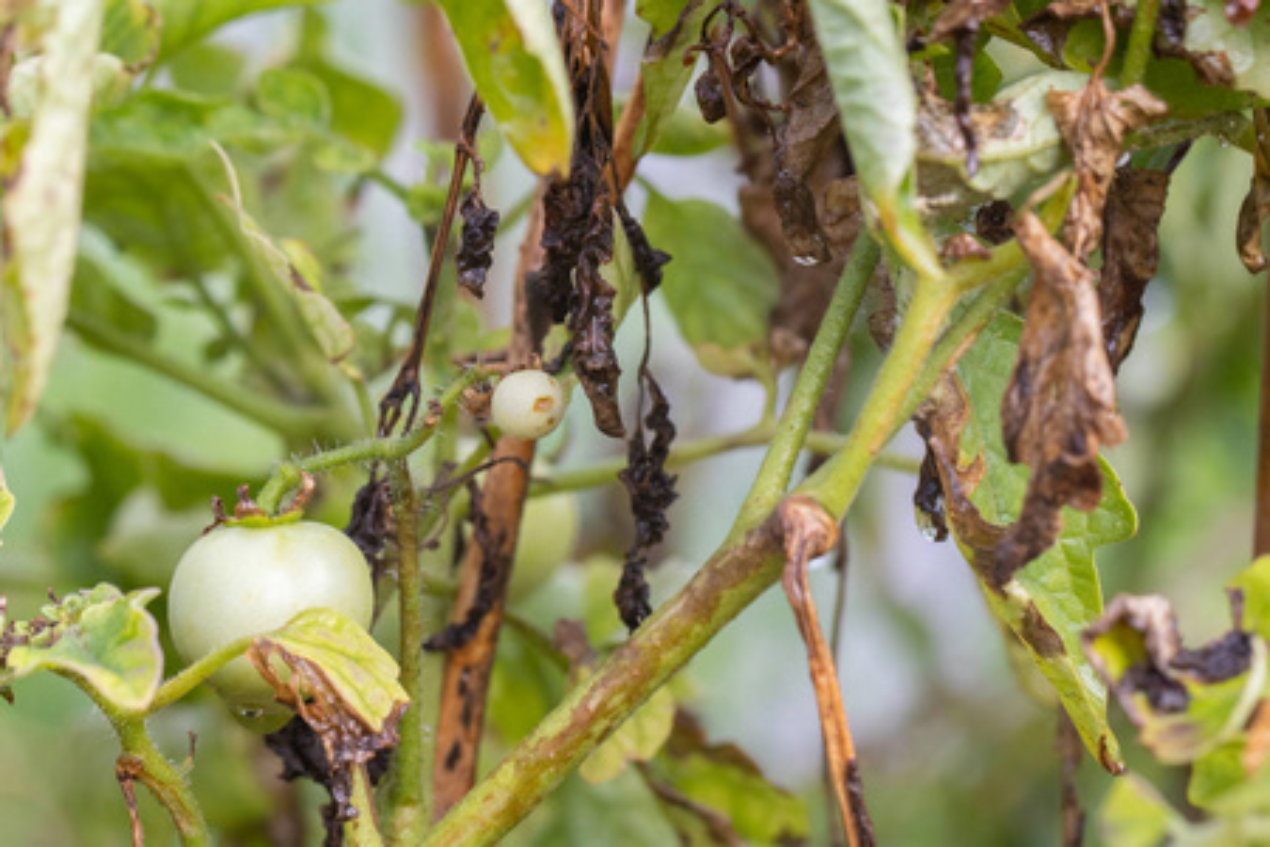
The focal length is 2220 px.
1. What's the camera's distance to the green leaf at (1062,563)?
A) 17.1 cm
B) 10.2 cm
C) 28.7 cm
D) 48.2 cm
D
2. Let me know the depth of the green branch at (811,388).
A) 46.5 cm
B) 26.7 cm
A
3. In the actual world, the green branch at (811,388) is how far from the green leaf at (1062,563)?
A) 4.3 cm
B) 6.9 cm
B
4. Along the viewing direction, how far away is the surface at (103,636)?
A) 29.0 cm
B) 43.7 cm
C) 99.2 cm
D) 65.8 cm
B
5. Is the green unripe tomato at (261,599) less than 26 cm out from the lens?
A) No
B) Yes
A
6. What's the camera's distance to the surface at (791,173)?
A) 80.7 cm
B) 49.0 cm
B
